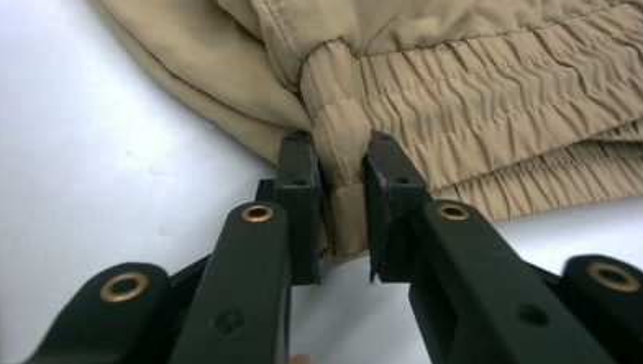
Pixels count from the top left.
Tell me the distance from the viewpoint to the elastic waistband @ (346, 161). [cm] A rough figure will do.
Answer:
About 9 cm
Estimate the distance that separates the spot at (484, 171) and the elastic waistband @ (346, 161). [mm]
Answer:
About 43 mm
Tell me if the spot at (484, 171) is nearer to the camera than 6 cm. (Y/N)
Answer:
N
